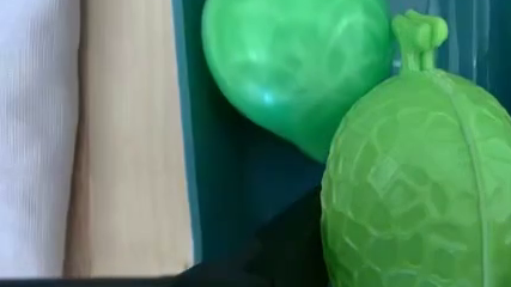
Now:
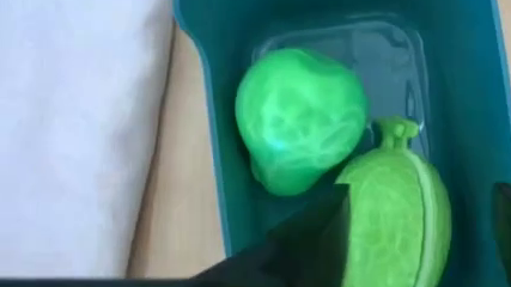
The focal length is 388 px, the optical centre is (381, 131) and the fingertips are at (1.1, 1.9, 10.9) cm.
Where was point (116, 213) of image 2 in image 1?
[34, 206]
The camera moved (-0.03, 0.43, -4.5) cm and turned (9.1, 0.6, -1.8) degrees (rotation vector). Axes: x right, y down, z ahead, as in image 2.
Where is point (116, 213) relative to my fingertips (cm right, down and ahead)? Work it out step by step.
Same point in image 1: (34, 206)
Lens distortion: small
Corrected for the turn = (34, 206) rotated by (-9.1, -0.6, 1.8) degrees = (8, 262)
Parallax in x = 8 − 116 = -108 px
Pixels from centre = 8 − 381 = -373 px
Depth = (focal length × move right − pixels from centre × move ahead) / parallax = (388 × (-0.03) − (-373) × (-4.5)) / (-108) = (-11.64 − 1678.5) / (-108) = -1690.14 / (-108) = 15.6 cm
Right of the camera = (x − centre x) × depth / focal length = (116 − 381) × 15.6 / 388 = -10.7 cm
Down from the camera = (y − centre y) × depth / focal length = (213 − 131) × 15.6 / 388 = 3.3 cm
From the fingertips = (right, down, depth) − fingertips = (-10.7, 3.3, 15.6) − (1.1, 1.9, 10.9) = (-11.8, 1.4, 4.7) cm
Between the fingers? no
